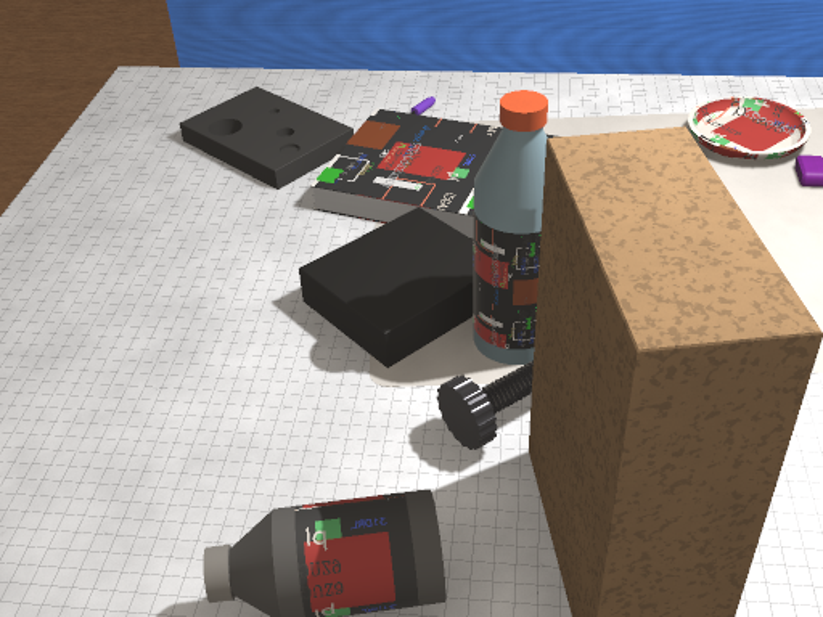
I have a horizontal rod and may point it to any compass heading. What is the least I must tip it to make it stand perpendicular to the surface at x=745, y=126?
approx. 90 degrees

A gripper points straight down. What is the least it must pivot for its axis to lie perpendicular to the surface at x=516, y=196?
approx. 65 degrees

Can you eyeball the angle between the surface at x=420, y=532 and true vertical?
approx. 68 degrees

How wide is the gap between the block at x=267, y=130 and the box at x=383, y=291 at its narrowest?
approx. 0.15 metres

